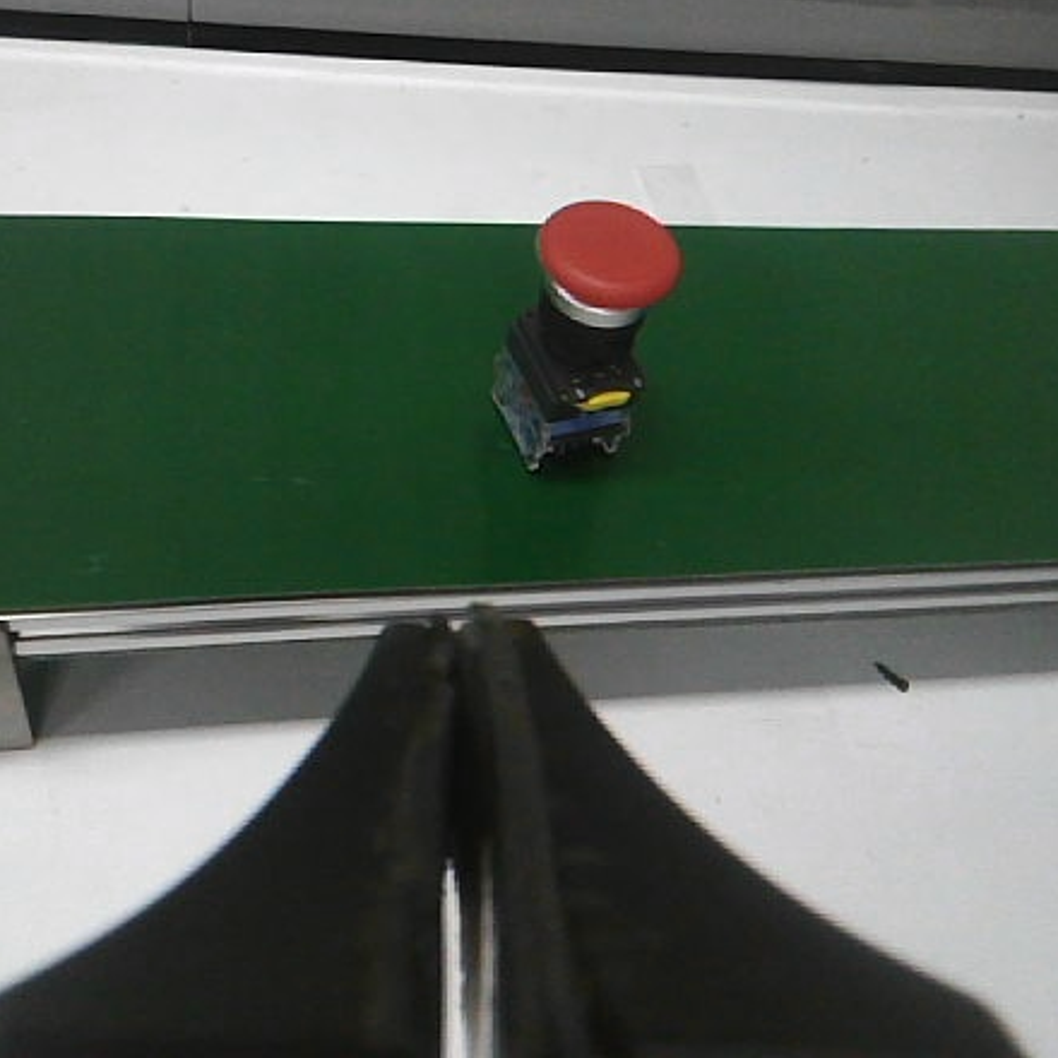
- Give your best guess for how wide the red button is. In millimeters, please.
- About 37 millimetres.
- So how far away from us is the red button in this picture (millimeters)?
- The red button sits about 299 millimetres away.
